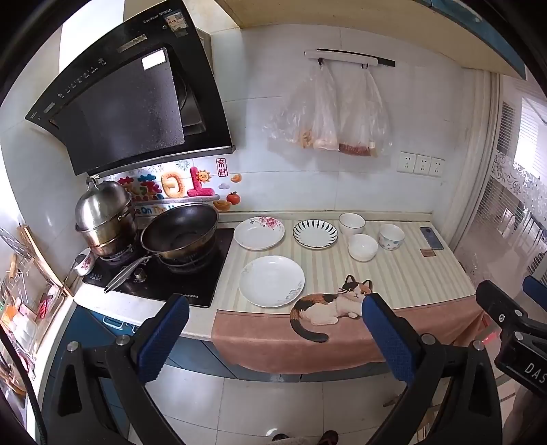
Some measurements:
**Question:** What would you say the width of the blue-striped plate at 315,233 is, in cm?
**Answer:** 18.0 centimetres

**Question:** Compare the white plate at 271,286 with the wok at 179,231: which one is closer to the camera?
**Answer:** The white plate

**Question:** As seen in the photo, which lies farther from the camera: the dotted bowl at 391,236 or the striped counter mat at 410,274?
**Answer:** The dotted bowl

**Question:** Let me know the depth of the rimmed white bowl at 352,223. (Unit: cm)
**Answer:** 82.8 centimetres

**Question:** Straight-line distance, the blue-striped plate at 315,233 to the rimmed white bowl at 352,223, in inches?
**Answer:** 6.5 inches

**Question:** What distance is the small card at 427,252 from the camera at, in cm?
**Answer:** 68.3 centimetres

